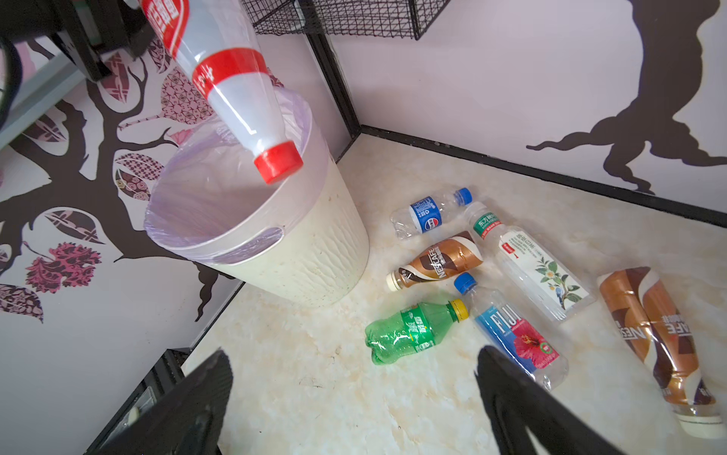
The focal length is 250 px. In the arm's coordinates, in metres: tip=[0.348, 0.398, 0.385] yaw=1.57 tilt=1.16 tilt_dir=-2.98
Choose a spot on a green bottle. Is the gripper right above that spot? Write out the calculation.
Green bottle: at (413, 331)
Where the gripper would land: (439, 409)
Error right in the picture ≈ -0.013 m
Error up in the picture ≈ 0.087 m
Picture right, in the arm's axes = (cos(yaw), sin(yaw)) = (cos(1.57), sin(1.57)) = (0.001, 1.000)
Picture up, in the arm's axes = (-sin(yaw), cos(yaw)) = (-1.000, 0.001)
Move = error right × picture right + error up × picture up = -0.013 × (0.001, 1.000) + 0.087 × (-1.000, 0.001) = (-0.087, -0.013) m
Goal = tip + move = (0.348, 0.398) + (-0.087, -0.013) = (0.261, 0.385) m
Distance to move = √((-0.087)² + (-0.013)²) = 0.088 m
Lined up (within 0.02 m)? 0.088 ≥ 0.02, so no
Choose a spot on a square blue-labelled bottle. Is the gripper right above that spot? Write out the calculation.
Square blue-labelled bottle: at (511, 334)
Where the gripper would land: (439, 409)
Error right in the picture ≈ 0.115 m
Error up in the picture ≈ 0.071 m
Picture right, in the arm's axes = (cos(yaw), sin(yaw)) = (cos(1.57), sin(1.57)) = (0.001, 1.000)
Picture up, in the arm's axes = (-sin(yaw), cos(yaw)) = (-1.000, 0.001)
Move = error right × picture right + error up × picture up = 0.115 × (0.001, 1.000) + 0.071 × (-1.000, 0.001) = (-0.071, 0.115) m
Goal = tip + move = (0.348, 0.398) + (-0.071, 0.115) = (0.277, 0.513) m
Distance to move = √((-0.071)² + 0.115²) = 0.135 m
Lined up (within 0.02 m)? 0.135 ≥ 0.02, so no
